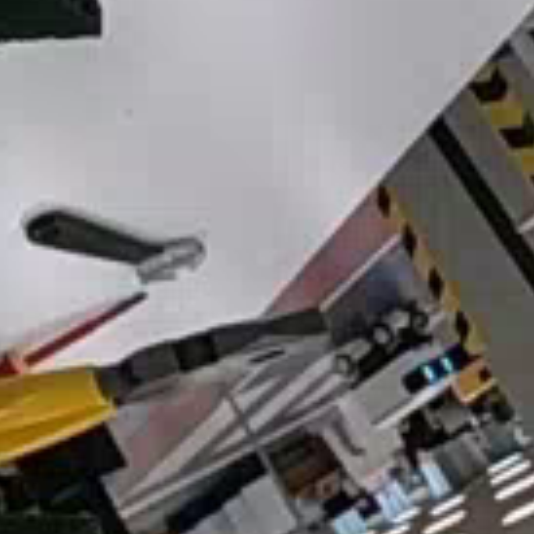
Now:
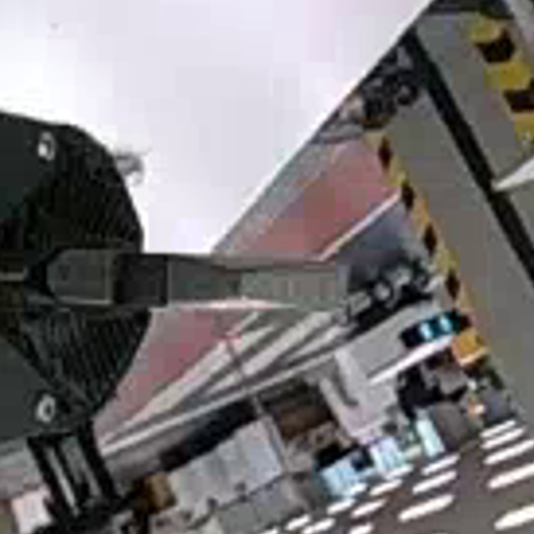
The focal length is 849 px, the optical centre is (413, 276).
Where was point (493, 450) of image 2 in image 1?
[501, 485]
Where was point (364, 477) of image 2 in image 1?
[372, 524]
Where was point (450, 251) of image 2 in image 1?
[453, 292]
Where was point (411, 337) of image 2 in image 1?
[414, 380]
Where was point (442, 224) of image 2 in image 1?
[446, 266]
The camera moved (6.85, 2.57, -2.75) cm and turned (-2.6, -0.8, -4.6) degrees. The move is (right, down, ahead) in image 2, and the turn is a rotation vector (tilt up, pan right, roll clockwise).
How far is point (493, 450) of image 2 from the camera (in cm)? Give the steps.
In image 1: (501, 485)
Lens distortion: small
With the camera's turn undone = (501, 485) rotated by (2.6, 0.8, 4.6) degrees = (497, 452)
Disparity in x = 497 - 493 = 4 px, too small to triangulate
Depth ≈ 1100.8 cm
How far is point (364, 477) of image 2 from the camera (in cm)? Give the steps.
In image 1: (372, 524)
Lens distortion: small
With the camera's turn undone = (372, 524) rotated by (2.6, 0.8, 4.6) degrees = (366, 479)
Disparity in x = 366 - 364 = 2 px, too small to triangulate
Depth ≈ 1175.8 cm
